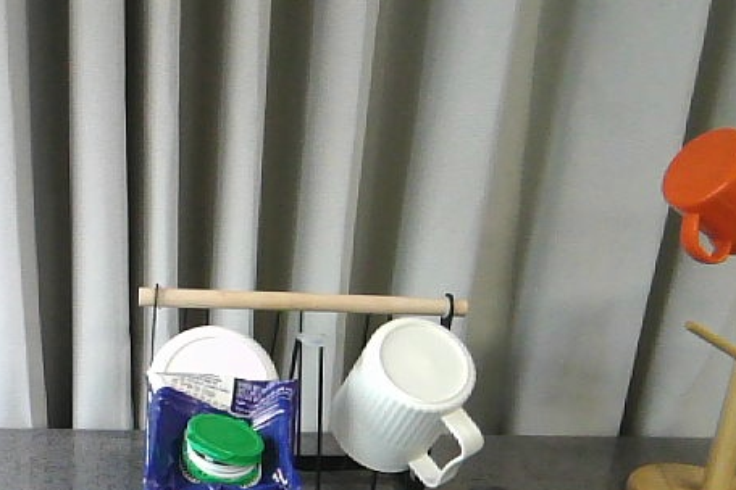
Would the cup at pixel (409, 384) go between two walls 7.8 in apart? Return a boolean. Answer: true
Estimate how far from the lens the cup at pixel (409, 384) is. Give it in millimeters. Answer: roughly 530 mm
